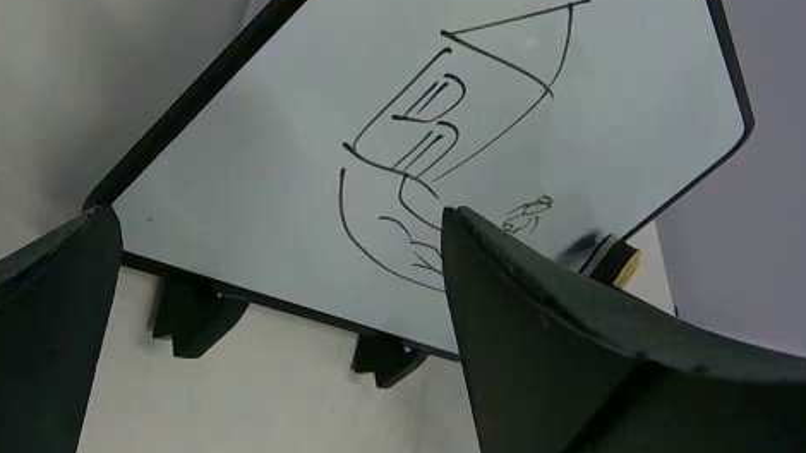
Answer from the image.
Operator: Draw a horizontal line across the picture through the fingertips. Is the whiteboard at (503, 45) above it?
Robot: Yes.
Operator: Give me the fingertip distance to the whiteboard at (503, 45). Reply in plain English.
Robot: That's about 11.8 cm.
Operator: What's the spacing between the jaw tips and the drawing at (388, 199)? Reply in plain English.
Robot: 11.6 cm in a straight line.
